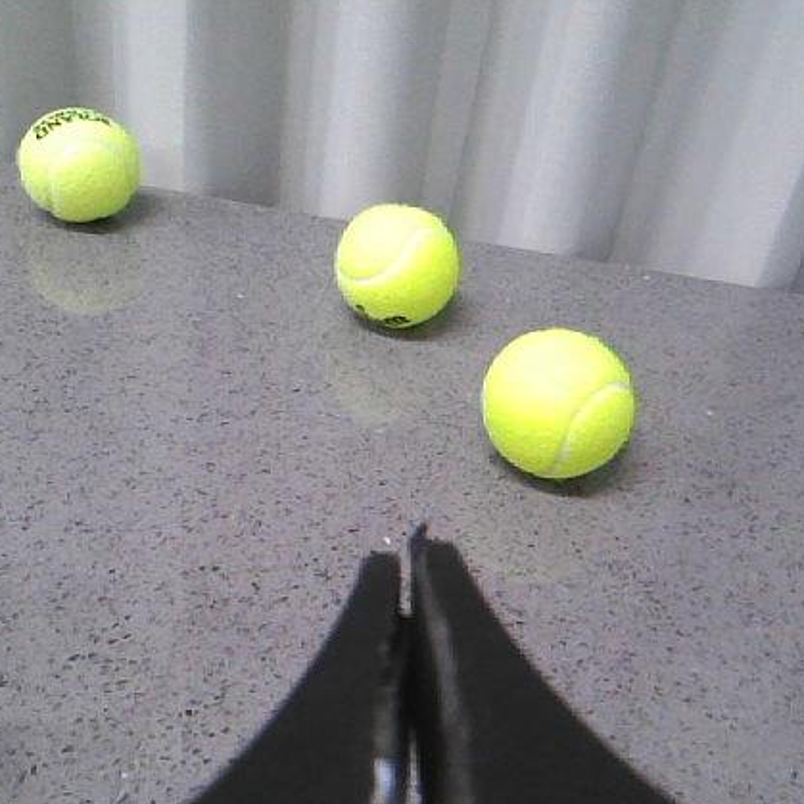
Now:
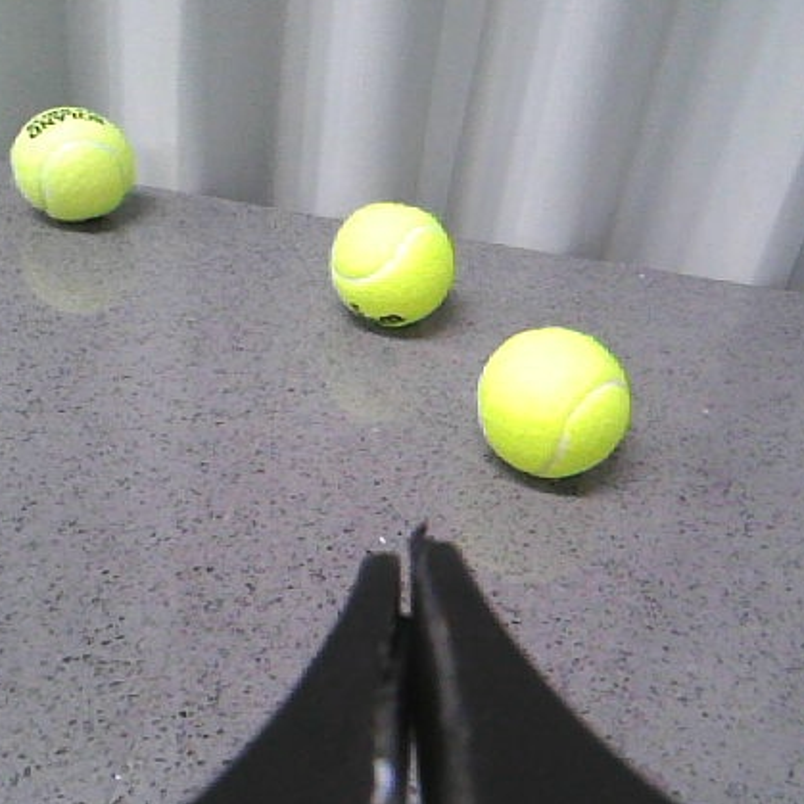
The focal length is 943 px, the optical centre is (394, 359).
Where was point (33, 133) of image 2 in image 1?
[40, 134]
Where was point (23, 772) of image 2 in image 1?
[30, 769]
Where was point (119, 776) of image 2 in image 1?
[125, 774]
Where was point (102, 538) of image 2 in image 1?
[108, 537]
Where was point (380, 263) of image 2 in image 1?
[385, 265]
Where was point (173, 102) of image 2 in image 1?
[179, 104]
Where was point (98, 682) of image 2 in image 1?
[104, 680]
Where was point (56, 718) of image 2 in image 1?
[62, 716]
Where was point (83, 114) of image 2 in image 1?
[89, 115]
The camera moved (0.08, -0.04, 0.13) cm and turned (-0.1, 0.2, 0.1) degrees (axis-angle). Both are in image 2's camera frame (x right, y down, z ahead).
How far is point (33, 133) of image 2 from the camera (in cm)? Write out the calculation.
In image 1: (40, 134)
Lens distortion: small
With the camera's turn undone = (40, 134) rotated by (0.1, -0.2, -0.1) degrees = (36, 133)
Parallax in x = 36 - 33 = 3 px, too small to triangulate
Depth ≈ 54.5 cm
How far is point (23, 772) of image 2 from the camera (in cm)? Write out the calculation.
In image 1: (30, 769)
Lens distortion: small
With the camera's turn undone = (30, 769) rotated by (0.1, -0.2, -0.1) degrees = (27, 768)
Parallax in x = 27 - 23 = 4 px, too small to triangulate
Depth ≈ 27.8 cm
